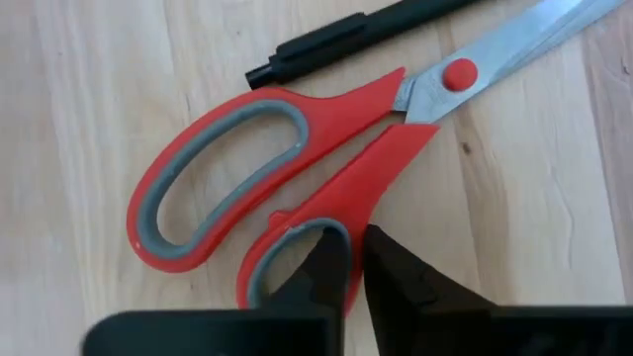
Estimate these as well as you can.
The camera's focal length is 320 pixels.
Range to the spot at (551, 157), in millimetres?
Depth: 104 mm.
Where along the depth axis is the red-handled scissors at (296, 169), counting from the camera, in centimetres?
I'd say 9.5 cm.
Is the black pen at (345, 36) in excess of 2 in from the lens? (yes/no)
Yes
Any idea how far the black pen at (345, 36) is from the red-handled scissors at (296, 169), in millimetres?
Around 46 mm, point to point.
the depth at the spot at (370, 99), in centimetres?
Roughly 9.5 cm from the viewpoint.
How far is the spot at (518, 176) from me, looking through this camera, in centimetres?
Estimated at 10.4 cm.
